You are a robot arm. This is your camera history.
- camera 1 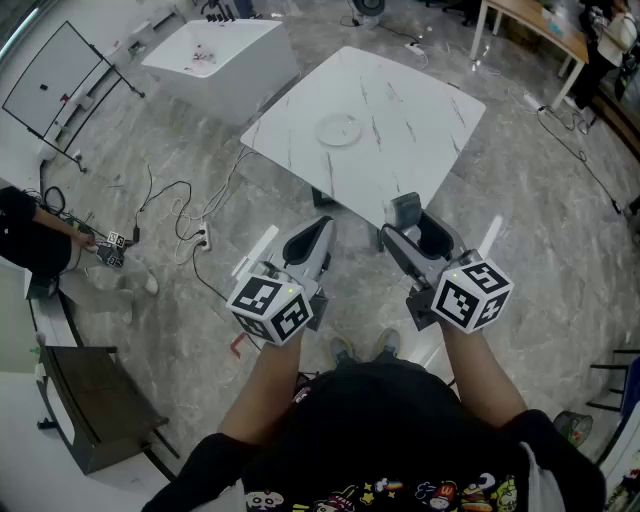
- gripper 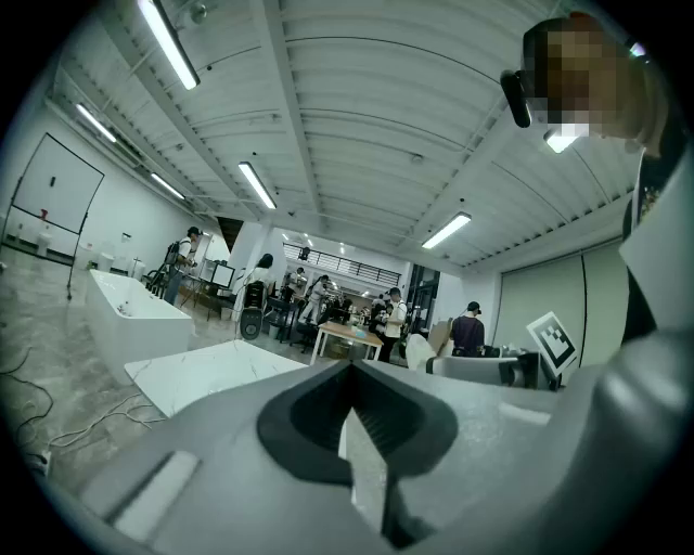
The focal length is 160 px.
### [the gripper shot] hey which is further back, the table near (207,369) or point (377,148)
Point (377,148).

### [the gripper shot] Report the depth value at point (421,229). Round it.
Around 2.8 m.

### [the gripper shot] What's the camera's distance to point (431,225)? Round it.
Around 2.7 m.

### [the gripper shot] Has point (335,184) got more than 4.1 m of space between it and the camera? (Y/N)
N.

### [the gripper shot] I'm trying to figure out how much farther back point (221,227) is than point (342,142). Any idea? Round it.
Around 2.8 m.

